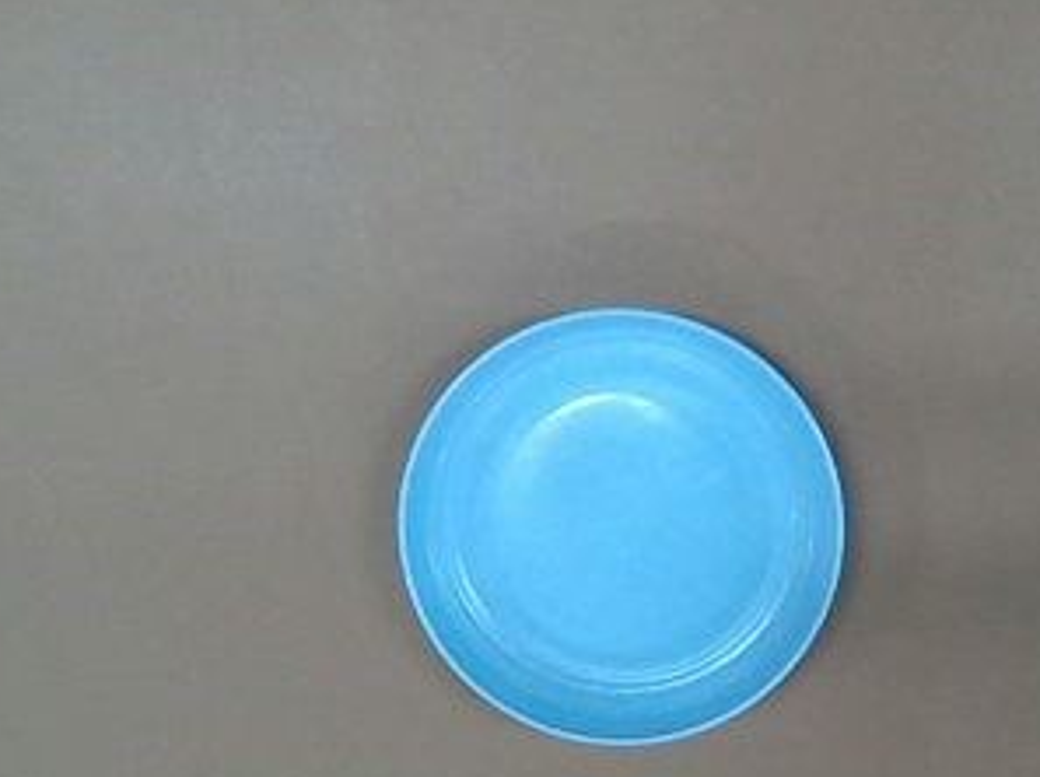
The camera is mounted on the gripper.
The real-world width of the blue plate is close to 198 millimetres.
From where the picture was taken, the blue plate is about 625 millimetres away.
